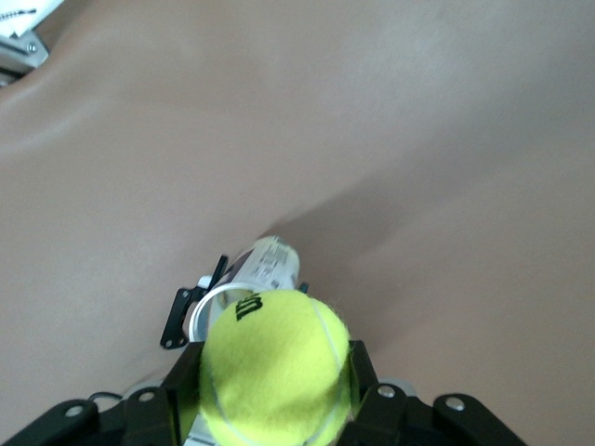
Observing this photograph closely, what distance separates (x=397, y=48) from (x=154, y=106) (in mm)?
299

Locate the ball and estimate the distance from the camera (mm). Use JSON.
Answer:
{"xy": [276, 369], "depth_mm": 127}

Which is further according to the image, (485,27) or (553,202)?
(553,202)

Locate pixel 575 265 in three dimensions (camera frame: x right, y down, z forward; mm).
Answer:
(350, 52, 453)

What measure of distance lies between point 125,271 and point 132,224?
67 millimetres

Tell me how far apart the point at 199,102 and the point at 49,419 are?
1.305 ft

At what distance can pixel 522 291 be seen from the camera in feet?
1.517

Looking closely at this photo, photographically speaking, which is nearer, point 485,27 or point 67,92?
point 485,27

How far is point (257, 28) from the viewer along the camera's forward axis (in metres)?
0.420

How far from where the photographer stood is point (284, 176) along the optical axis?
450 mm

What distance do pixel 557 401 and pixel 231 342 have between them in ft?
1.824

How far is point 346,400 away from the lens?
5.36 inches

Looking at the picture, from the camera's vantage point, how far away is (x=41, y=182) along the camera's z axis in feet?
1.516

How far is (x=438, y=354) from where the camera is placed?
19.06 inches

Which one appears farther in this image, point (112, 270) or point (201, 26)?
point (112, 270)

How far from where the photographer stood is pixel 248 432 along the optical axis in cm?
12.0

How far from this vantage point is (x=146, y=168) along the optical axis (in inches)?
17.89

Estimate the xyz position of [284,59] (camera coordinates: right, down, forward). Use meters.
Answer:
(-0.019, -0.196, 0.424)
